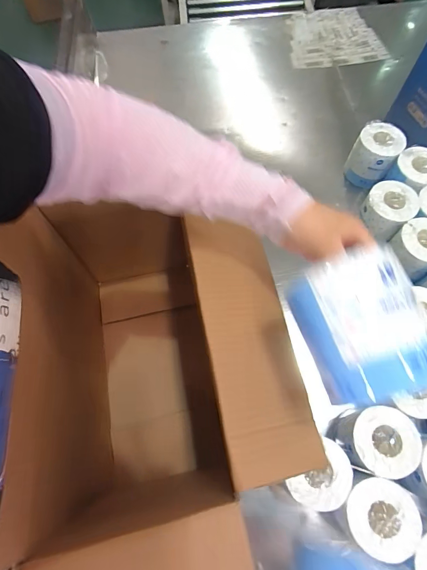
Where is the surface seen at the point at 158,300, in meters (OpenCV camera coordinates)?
(-0.117, 0.032, 0.695)

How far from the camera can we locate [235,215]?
339 millimetres

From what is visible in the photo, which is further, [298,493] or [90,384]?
[90,384]

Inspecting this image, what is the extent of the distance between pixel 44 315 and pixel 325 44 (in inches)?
43.88

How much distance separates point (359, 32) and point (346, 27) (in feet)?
0.151

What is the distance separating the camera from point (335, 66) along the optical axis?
991 mm

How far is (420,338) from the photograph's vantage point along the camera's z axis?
239 mm

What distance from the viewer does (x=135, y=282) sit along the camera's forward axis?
71.9cm

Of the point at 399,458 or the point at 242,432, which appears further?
the point at 399,458

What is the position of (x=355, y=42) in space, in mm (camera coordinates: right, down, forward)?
(441, -751, 1016)

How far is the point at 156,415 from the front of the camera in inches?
24.18

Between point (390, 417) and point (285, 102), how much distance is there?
33.79 inches

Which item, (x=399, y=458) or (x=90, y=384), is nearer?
(x=399, y=458)

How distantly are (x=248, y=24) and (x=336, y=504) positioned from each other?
1338 mm

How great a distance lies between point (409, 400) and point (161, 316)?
46.4cm

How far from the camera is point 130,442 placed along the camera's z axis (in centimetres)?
59.3

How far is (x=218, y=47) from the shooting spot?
100.6 centimetres

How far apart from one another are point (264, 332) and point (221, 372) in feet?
0.234

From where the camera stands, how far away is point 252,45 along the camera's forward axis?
1027mm

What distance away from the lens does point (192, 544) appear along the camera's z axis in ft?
0.914

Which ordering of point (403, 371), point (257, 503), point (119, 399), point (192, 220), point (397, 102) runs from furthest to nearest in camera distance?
point (397, 102) > point (119, 399) > point (257, 503) > point (192, 220) > point (403, 371)

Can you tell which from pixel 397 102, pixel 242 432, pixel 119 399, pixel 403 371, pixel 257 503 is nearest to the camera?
pixel 403 371

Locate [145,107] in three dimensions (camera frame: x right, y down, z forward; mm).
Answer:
(-65, -168, 311)
